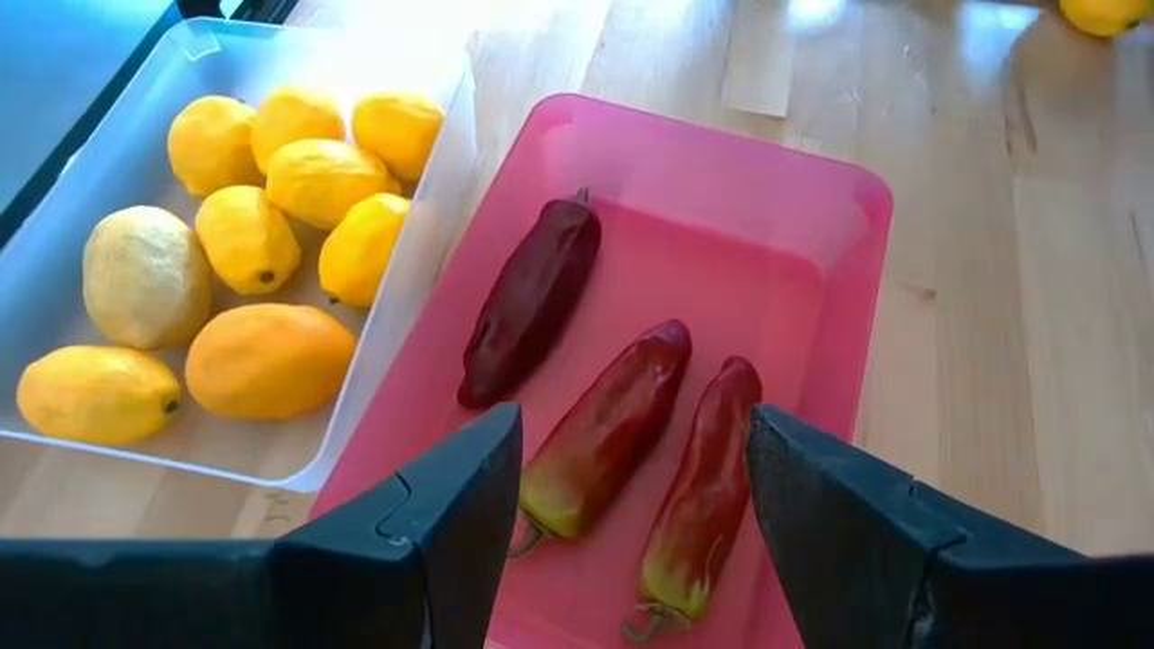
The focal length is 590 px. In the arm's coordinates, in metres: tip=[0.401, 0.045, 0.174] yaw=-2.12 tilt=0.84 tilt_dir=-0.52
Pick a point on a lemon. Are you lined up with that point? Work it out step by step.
Lemon: pixel (210, 132)
Where the gripper would land, going straight down: (619, 558)
Gap right in the image ≈ -0.232 m
Gap up in the image ≈ 0.226 m
Image right, in the arm's axes = (cos(yaw), sin(yaw)) = (cos(-2.12), sin(-2.12)) = (-0.522, -0.853)
Image up, in the arm's axes = (-sin(yaw), cos(yaw)) = (0.853, -0.522)
Move = gap right × image right + gap up × image up = -0.232 × (-0.522, -0.853) + 0.226 × (0.853, -0.522) = (0.314, 0.080) m
Goal = tip + move = (0.401, 0.045) + (0.314, 0.080) = (0.715, 0.125) m
Length of the move = √(0.314² + 0.080²) = 0.324 m
Lined up (within 0.02 m)? 0.324 ≥ 0.02, so no
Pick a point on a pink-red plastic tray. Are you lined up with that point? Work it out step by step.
Pink-red plastic tray: pixel (747, 222)
Where the gripper would land, going straight down: (619, 558)
Gap right in the image ≈ 0.076 m
Gap up in the image ≈ 0.176 m
Image right, in the arm's axes = (cos(yaw), sin(yaw)) = (cos(-2.12), sin(-2.12)) = (-0.522, -0.853)
Image up, in the arm's axes = (-sin(yaw), cos(yaw)) = (0.853, -0.522)
Move = gap right × image right + gap up × image up = 0.076 × (-0.522, -0.853) + 0.176 × (0.853, -0.522) = (0.110, -0.157) m
Goal = tip + move = (0.401, 0.045) + (0.110, -0.157) = (0.511, -0.112) m
Length of the move = √(0.110² + (-0.157)²) = 0.192 m
Lined up (within 0.02 m)? 0.192 ≥ 0.02, so no
